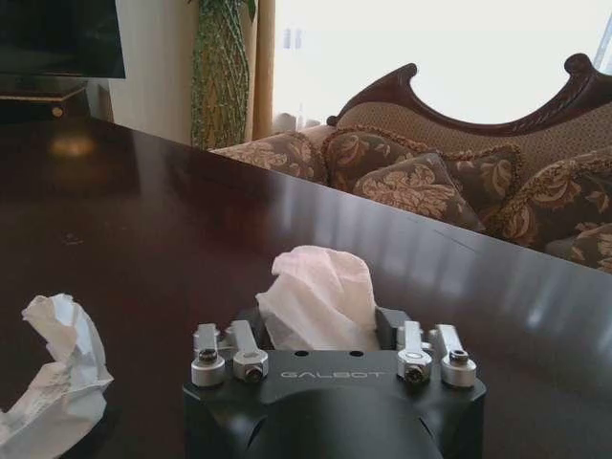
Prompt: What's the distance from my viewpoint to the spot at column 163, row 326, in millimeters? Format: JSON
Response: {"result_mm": 210}

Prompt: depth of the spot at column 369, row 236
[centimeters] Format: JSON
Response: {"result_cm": 32.3}

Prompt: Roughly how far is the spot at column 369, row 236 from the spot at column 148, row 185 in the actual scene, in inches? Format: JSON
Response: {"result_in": 9.3}

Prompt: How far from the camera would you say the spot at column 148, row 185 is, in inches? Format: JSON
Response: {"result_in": 15.4}

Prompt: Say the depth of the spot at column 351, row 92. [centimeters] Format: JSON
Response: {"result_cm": 223.2}

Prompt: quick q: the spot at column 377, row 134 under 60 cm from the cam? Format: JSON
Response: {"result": false}

